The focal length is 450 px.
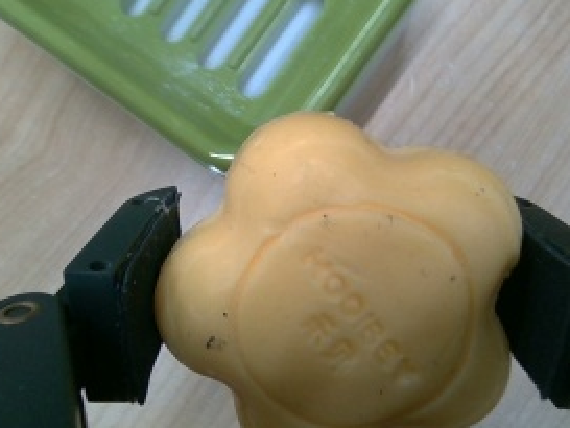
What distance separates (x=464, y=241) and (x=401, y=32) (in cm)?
11.4

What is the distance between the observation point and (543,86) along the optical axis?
0.497 ft

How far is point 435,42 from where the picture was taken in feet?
0.51

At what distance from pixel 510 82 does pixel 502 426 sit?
114mm

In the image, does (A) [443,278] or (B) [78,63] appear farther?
(B) [78,63]

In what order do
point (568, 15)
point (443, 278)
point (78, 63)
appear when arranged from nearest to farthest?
point (443, 278) → point (78, 63) → point (568, 15)

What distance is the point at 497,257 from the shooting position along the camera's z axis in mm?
68

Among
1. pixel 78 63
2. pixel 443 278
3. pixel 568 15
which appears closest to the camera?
pixel 443 278

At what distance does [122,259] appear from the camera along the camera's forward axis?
6.9cm

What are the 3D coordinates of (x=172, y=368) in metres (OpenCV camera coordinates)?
(-0.040, 0.055, 0.160)

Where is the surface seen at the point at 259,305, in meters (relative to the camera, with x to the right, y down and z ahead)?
(-0.004, 0.013, 0.064)

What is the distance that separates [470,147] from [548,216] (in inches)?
2.85

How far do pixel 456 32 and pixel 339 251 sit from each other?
0.411 feet

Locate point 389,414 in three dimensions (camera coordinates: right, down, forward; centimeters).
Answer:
(1.5, 3.0, 6.7)

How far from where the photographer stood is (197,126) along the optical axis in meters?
0.13

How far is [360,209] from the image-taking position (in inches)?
2.43

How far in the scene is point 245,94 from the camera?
0.15 metres

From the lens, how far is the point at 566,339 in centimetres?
6.9

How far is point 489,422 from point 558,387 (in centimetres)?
9.2

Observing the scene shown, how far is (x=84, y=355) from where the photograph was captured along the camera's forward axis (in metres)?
0.07

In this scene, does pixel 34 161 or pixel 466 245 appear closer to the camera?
pixel 466 245

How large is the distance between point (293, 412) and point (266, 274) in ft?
0.07

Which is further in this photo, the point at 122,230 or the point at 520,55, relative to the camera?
the point at 520,55
